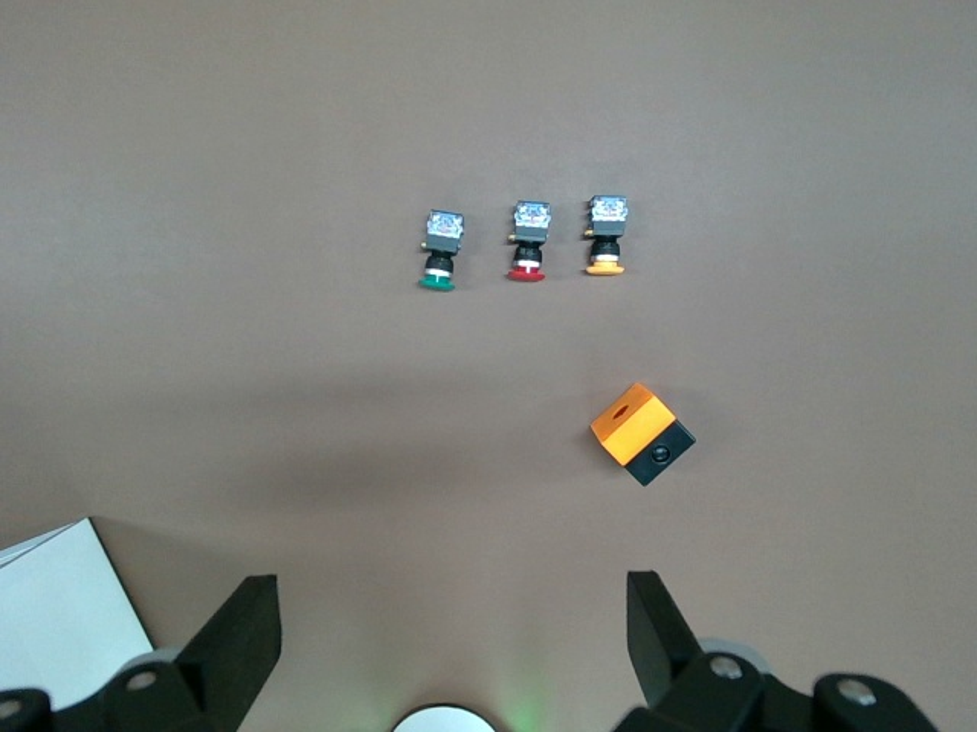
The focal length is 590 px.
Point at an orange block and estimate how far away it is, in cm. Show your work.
Location: (638, 415)
Edges: (604, 447), (656, 400)
Size in pixels = sqrt((656 - 604)^2 + (447 - 400)^2) = 70 px
Real size ≈ 6.9 cm
Depth = focal length * real size / size in pixels = 590 * 6.9 / 70 = 58.2 cm
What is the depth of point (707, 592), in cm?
69.8
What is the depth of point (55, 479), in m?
0.674
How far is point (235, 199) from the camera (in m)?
0.627
